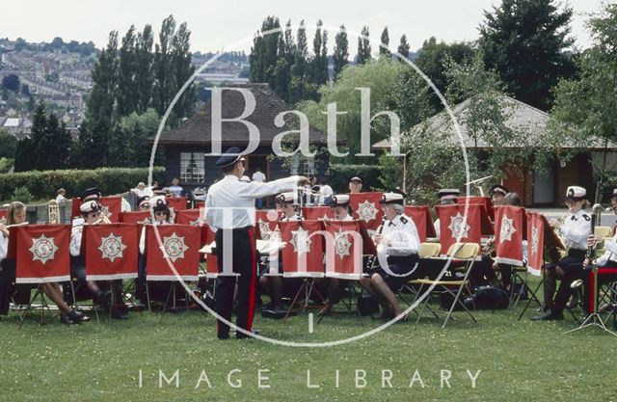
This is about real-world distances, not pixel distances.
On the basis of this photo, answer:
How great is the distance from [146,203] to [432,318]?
6.53 m

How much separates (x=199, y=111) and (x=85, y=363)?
4631cm

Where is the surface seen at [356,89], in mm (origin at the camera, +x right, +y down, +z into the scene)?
(3077, -7210, 66500)

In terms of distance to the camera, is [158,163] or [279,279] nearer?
[279,279]

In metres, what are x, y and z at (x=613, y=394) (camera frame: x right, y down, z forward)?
(2.64, 1.68, 8.92)

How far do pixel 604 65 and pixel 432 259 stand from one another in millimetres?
23190

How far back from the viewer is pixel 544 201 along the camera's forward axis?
50375 mm

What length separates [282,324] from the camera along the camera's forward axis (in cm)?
1303

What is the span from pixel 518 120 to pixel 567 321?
38.4 meters

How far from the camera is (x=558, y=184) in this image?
50.2 meters

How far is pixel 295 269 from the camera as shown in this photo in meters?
13.7

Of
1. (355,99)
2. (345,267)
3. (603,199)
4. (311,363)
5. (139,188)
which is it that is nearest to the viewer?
(311,363)

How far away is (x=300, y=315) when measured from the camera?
13.8 m

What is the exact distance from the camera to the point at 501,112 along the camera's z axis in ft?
102

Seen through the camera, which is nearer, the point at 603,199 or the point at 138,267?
the point at 138,267

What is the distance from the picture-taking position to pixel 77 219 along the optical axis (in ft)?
50.8

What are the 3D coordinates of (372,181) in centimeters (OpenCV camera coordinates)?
(343, -103, 5516)

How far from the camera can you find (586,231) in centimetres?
1314

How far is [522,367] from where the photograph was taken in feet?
33.3

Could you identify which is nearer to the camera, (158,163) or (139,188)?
(139,188)

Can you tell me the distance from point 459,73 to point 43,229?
1911cm

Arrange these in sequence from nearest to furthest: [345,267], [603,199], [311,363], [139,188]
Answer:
[311,363], [345,267], [139,188], [603,199]

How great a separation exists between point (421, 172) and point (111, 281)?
16588 millimetres
